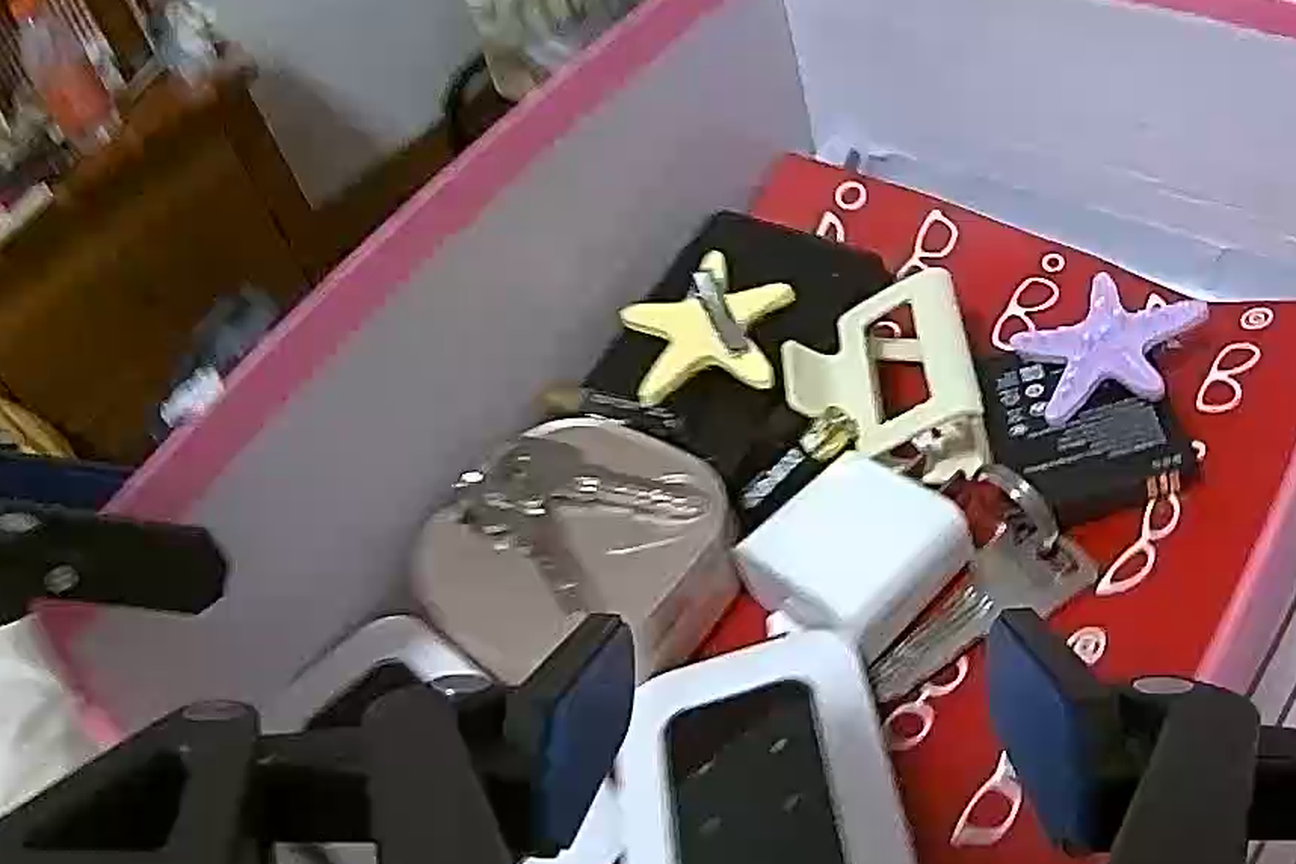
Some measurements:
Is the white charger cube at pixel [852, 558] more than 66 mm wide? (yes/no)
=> No.
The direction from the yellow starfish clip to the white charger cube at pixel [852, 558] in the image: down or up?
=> Down.
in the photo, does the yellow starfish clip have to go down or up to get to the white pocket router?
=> Down.
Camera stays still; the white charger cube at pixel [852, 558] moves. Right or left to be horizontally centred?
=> Left.
